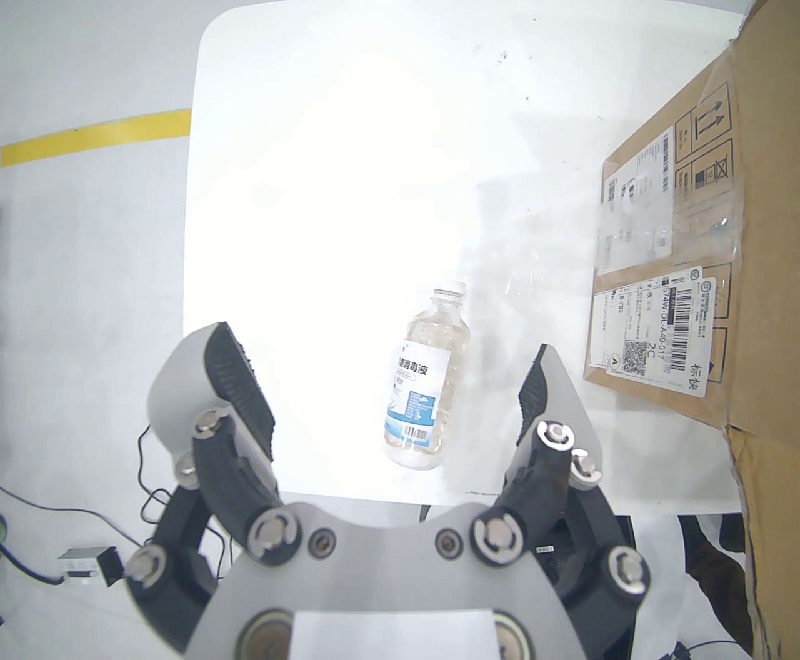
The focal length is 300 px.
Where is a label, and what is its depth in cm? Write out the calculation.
Pixel: (417, 384)
Edge pixels: (404, 442), (427, 346)
Size in pixels = √((427 - 404)² + (442 - 346)²) = 99 px
Actual size ≈ 9.0 cm
Depth = focal length · actual size / size in pixels = 300 · 9.0 / 99 = 27.3 cm
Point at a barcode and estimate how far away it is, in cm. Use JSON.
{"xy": [684, 296], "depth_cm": 18.8}
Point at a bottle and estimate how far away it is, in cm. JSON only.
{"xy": [437, 337], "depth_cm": 27.3}
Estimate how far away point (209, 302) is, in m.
0.359
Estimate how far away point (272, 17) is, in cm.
34.2
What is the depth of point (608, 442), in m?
0.317
